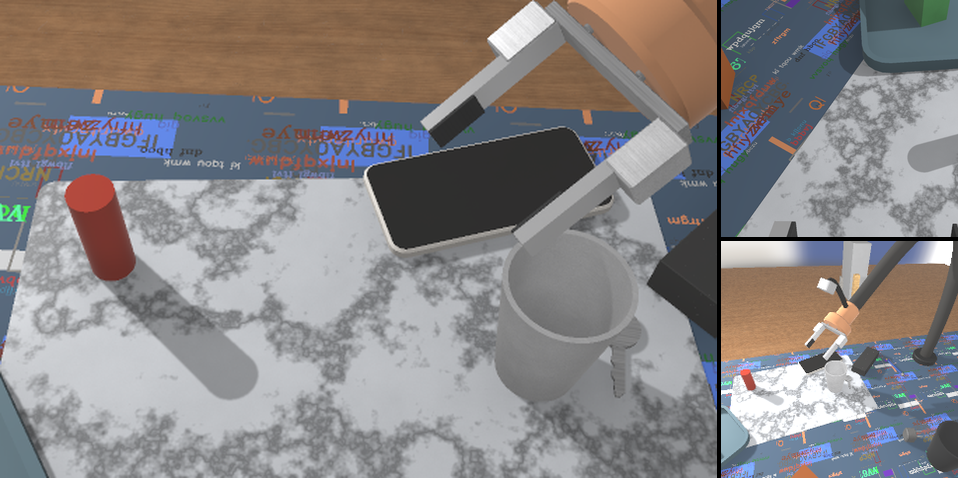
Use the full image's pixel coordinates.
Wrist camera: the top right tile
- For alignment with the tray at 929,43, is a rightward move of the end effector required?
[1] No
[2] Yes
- 2
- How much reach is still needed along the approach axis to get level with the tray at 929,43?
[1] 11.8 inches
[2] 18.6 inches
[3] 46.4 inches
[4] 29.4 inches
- 1
